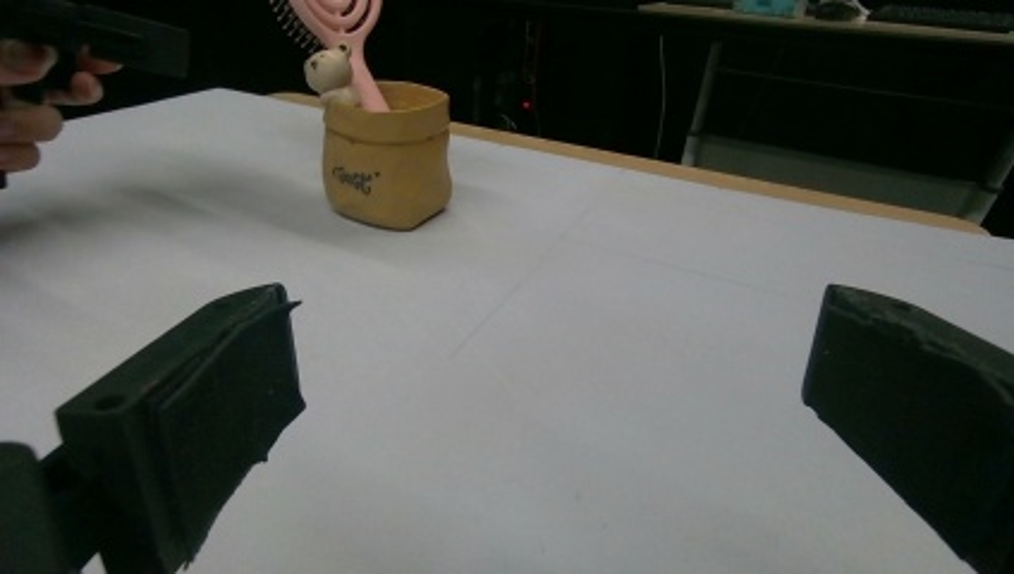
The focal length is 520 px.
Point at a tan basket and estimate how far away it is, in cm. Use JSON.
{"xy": [386, 147], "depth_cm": 30.4}
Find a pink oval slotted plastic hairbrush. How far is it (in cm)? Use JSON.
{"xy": [328, 29], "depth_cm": 31.3}
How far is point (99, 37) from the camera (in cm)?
24.7
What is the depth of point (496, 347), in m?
0.240
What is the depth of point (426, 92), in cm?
33.9
